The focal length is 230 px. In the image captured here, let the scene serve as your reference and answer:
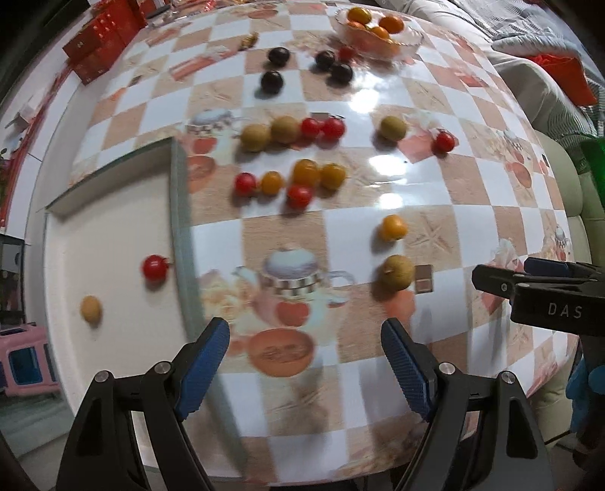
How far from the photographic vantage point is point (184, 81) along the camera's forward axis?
20.8 centimetres

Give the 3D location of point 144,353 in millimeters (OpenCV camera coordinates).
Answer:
(-142, 85, 158)

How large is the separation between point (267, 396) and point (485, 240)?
0.261m

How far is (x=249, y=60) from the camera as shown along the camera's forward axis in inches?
8.50

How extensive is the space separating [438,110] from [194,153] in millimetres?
291

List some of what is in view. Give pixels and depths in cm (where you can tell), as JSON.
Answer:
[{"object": "tan fruit", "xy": [90, 309]}, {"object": "white tray", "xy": [113, 226], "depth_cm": 17.6}, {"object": "red tomato", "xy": [154, 267], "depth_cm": 15.3}]

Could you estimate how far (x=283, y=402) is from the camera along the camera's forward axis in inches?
6.56

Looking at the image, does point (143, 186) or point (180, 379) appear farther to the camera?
point (143, 186)

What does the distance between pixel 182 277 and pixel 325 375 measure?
13.2 cm

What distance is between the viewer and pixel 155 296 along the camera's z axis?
0.168 m

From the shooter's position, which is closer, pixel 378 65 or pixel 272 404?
pixel 272 404

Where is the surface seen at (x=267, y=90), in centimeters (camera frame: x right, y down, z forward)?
(-4.0, -18.1, 20.2)

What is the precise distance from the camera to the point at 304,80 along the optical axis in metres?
0.212

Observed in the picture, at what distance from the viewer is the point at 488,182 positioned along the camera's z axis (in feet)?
0.672

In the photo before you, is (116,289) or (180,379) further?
(116,289)

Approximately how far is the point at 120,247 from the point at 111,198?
61 mm

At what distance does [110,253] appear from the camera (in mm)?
171

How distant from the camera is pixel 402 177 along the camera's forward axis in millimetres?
198
